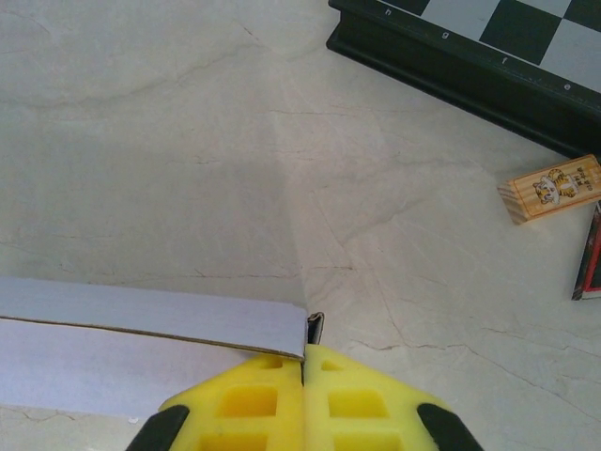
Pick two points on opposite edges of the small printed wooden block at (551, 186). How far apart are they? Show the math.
Real size ≈ 2.8 cm
Edges: (546, 169), (559, 211)
Size in pixels = √((559 − 546)² + (211 − 169)²) = 44 px
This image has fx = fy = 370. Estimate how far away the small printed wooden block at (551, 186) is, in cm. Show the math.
Depth = focal length × real size / size in pixels = 370 × 2.8 / 44 = 23.5 cm
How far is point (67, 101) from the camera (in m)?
0.279
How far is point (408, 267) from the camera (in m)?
0.238
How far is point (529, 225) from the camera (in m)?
0.241
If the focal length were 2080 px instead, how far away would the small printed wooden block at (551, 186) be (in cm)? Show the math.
Depth = focal length × real size / size in pixels = 2080 × 2.8 / 44 = 132.4 cm
